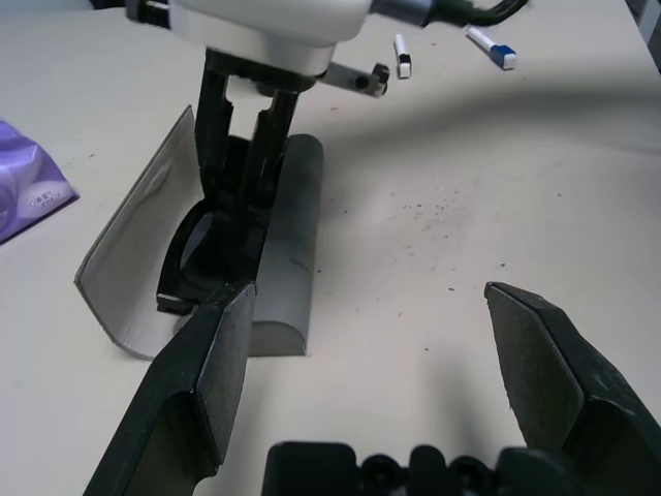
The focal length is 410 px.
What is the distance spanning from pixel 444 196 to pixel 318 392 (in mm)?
139

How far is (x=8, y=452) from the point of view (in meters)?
0.161

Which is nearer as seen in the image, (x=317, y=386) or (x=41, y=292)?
(x=317, y=386)

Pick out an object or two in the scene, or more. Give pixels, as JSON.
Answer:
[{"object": "glasses case", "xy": [280, 249]}]

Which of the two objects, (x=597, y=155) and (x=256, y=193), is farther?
(x=597, y=155)

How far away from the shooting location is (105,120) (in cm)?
39.9

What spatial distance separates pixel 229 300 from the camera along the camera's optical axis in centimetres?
10.5

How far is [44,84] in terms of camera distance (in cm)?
51.1

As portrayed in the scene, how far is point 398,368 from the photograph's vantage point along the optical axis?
164mm

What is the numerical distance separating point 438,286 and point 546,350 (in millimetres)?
106

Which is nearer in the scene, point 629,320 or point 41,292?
point 629,320

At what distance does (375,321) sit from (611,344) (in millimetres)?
94

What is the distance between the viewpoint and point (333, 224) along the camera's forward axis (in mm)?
235

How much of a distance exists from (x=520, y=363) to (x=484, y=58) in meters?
0.372

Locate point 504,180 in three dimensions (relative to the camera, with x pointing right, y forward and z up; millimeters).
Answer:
(104, 244, 43)

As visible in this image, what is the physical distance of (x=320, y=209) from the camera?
24.7cm

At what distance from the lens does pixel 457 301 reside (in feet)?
0.605

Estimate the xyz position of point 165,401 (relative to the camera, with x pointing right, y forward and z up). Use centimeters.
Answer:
(-3.0, 7.3, -2.7)
